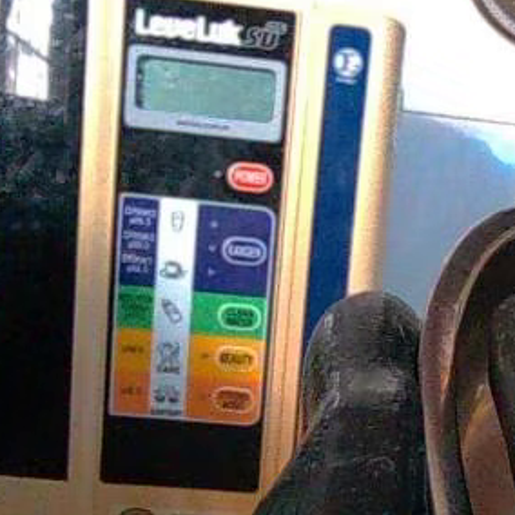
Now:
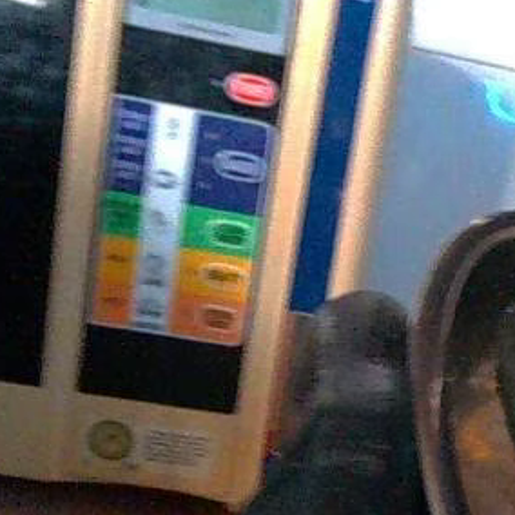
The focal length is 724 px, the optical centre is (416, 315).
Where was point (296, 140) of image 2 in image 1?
[297, 222]
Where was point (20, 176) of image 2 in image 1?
[35, 278]
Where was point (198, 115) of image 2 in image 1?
[201, 205]
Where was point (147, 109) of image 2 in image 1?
[152, 205]
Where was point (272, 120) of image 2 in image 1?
[272, 205]
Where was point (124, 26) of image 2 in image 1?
[124, 128]
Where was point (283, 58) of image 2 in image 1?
[279, 145]
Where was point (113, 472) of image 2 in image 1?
out of view
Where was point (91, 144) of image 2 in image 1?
[101, 241]
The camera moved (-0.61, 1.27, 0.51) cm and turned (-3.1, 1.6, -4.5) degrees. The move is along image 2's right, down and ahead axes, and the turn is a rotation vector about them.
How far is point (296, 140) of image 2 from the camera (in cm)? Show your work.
Same point in image 1: (297, 222)
Lens distortion: small
Without the rotation = (297, 222) rotated by (3.1, -1.6, 4.5) degrees = (284, 171)
Disparity in y = 171 − 140 = 31 px
Pixels from centre = 171 − 315 = -144 px
Depth = (focal length × move down − pixels from centre × move ahead) ÷ disparity = (724 × 1.27 − (-144) × 0.51) ÷ 31 = (919.48 − (-73.44)) ÷ 31 = 992.92 ÷ 31 = 32.0 cm
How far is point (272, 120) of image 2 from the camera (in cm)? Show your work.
Same point in image 1: (272, 205)
Lens distortion: small
Without the rotation = (272, 205) rotated by (3.1, -1.6, 4.5) degrees = (260, 152)
Disparity in y = 152 − 120 = 32 px
Pixels from centre = 152 − 315 = -163 px
Depth = (focal length × move down − pixels from centre × move ahead) ÷ disparity = (724 × 1.27 − (-163) × 0.51) ÷ 32 = (919.48 − (-83.13)) ÷ 32 = 1002.61 ÷ 32 = 31.3 cm
